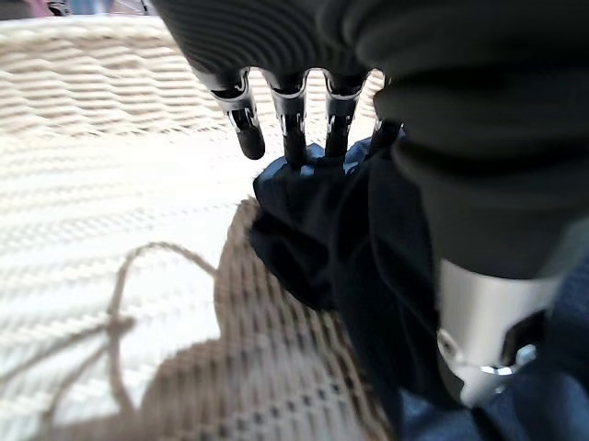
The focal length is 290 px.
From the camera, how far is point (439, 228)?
6.3 cm

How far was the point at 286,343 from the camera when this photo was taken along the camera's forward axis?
6.20 inches

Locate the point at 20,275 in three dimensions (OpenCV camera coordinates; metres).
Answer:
(-0.154, 0.021, 0.158)

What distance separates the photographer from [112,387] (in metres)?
0.132

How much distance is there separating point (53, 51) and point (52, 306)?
172 millimetres

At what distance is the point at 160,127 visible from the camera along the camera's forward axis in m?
0.252

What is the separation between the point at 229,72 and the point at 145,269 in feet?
0.432

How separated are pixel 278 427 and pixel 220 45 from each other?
14.8 centimetres

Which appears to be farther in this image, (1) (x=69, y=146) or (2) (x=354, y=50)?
(1) (x=69, y=146)

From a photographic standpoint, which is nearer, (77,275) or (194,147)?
(77,275)

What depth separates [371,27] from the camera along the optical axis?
5.1 cm

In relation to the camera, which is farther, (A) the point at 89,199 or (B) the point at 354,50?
(A) the point at 89,199

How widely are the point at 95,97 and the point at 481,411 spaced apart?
1.015 ft

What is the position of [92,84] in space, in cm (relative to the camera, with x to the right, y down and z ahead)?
(-15.6, -11.4, 21.6)

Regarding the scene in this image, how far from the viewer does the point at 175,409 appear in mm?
130

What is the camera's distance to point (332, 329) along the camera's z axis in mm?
166

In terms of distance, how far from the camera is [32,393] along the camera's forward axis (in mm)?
125

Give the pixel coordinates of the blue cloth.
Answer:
(368, 248)
